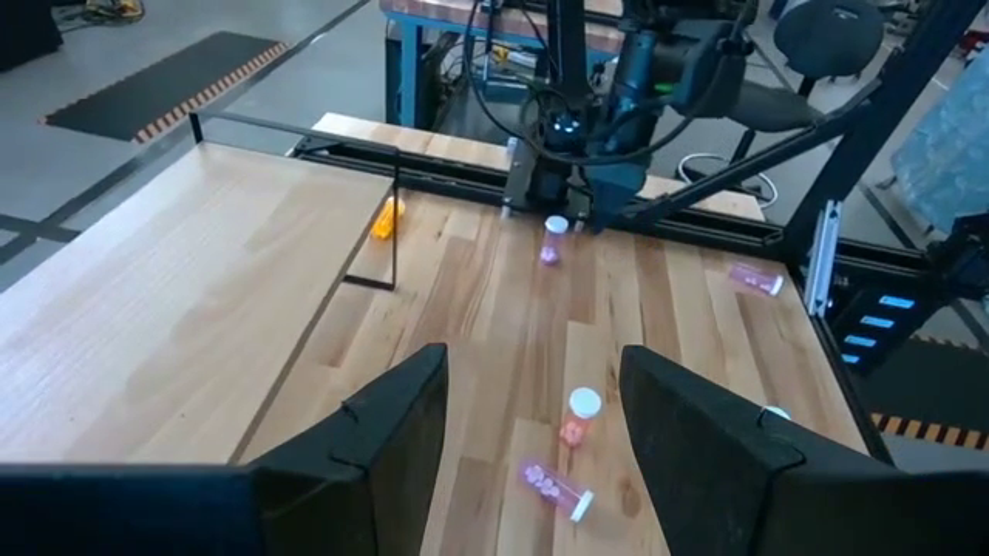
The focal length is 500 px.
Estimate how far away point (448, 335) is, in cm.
54.7
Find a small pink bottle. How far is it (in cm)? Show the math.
Pixel: (572, 496)
Opposite edges: (519, 471), (587, 509)
Span in pixels = √((587 − 519)² + (509 − 471)²) = 78 px
True span ≈ 6.5 cm
Depth = focal length × true span ÷ span in pixels = 500 × 6.5 ÷ 78 = 41.7 cm
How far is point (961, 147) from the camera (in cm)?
254.3
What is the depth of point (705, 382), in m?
0.086
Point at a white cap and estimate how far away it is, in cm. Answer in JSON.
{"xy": [584, 400], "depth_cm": 43.3}
